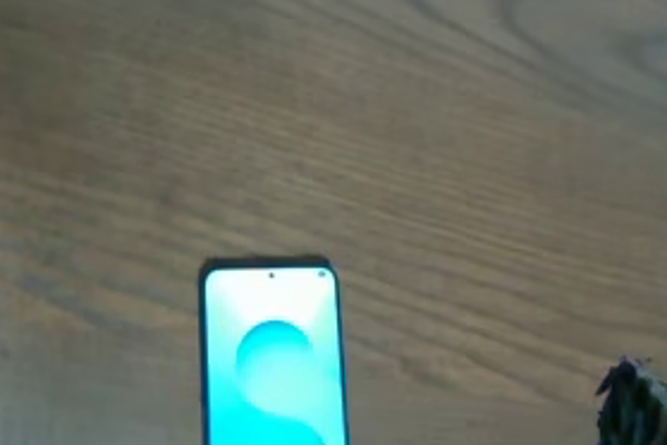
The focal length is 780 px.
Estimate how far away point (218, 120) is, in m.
0.42
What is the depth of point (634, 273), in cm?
49.5
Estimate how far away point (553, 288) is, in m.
0.47
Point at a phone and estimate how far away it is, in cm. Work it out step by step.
Pixel: (271, 300)
Edge pixels: (203, 418), (344, 413)
Apparent span = √((344 − 203)² + (418 − 413)²) = 141 px
Physical span ≈ 7.3 cm
Depth = focal length × physical span ÷ apparent span = 780 × 7.3 ÷ 141 = 40.4 cm
